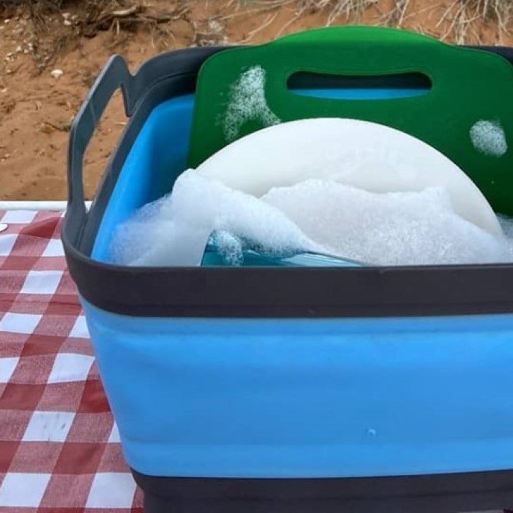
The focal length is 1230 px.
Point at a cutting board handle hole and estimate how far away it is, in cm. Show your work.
Pixel: (359, 85)
Edge pixels: (287, 84), (430, 85)
Apparent size = sqrt((430 - 287)**2 + (85 - 84)**2) = 143 px
Physical size ~ 10.7 cm
Depth = focal length * physical size / apparent size = 1230 * 10.7 / 143 = 92.0 cm
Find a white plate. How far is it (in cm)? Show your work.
Pixel: (344, 163)
Edge pixels: (211, 156), (483, 195)
Apparent size = sqrt((483 - 211)**2 + (195 - 156)**2) = 275 px
Physical size ~ 17.8 cm
Depth = focal length * physical size / apparent size = 1230 * 17.8 / 275 = 79.6 cm
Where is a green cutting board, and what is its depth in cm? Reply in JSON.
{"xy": [379, 67], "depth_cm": 88.6}
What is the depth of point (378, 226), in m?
0.732
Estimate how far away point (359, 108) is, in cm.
89.0
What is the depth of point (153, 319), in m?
0.652
